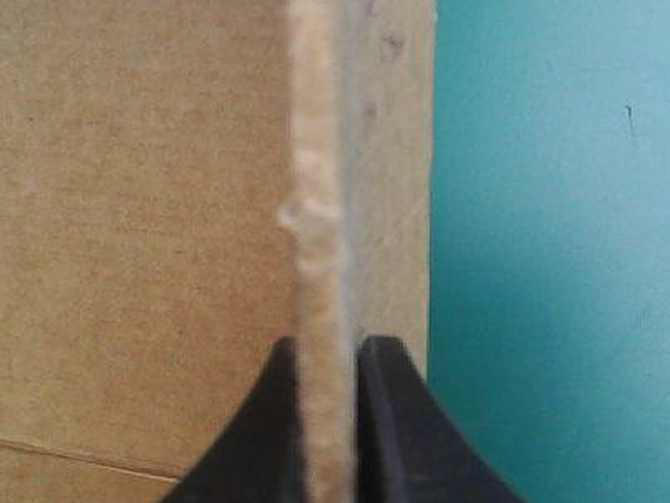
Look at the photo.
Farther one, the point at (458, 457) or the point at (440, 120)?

The point at (440, 120)

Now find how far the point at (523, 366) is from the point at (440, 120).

12.3cm

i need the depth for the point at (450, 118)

39.5cm

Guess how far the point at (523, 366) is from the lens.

35.8cm

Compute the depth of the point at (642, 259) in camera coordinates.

35.1cm

